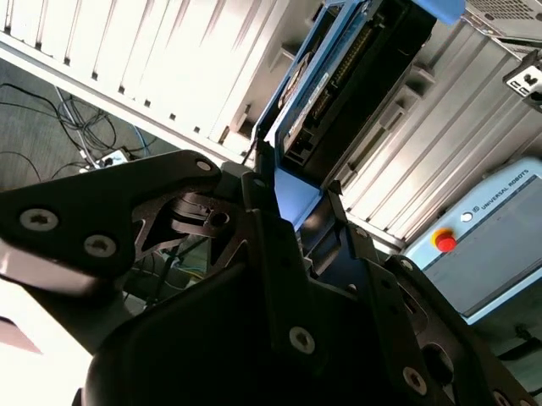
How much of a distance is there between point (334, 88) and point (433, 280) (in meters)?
0.553

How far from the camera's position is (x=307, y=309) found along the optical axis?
0.240 feet

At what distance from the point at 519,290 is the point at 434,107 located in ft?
1.219

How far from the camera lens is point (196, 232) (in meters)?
0.112

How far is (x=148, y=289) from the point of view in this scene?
175.1 centimetres

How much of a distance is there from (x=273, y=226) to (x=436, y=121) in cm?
47.4

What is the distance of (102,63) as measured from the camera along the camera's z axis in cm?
45.7

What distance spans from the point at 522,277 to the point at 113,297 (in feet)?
2.292

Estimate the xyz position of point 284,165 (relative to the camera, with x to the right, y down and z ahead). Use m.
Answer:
(0.006, -0.015, 0.142)

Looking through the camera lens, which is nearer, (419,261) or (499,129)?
(499,129)

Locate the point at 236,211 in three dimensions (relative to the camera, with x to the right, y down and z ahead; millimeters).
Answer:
(-11, 3, 114)

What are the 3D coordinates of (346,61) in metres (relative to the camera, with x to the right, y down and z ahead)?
(0.029, -0.053, 0.126)

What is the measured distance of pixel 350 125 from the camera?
0.135m

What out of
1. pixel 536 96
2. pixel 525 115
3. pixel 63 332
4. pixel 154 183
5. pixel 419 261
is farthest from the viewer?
pixel 419 261

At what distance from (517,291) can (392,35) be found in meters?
0.646

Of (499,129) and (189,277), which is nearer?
(499,129)

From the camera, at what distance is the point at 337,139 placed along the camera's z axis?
0.450ft

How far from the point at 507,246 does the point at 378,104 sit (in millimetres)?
549

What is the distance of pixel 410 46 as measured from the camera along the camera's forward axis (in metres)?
0.122

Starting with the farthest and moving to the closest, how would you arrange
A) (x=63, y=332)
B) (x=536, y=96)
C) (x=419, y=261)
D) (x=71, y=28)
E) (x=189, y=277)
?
(x=189, y=277)
(x=419, y=261)
(x=71, y=28)
(x=536, y=96)
(x=63, y=332)

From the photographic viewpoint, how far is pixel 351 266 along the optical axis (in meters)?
0.107

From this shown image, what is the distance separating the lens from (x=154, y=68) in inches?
18.10

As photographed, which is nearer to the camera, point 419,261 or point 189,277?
point 419,261
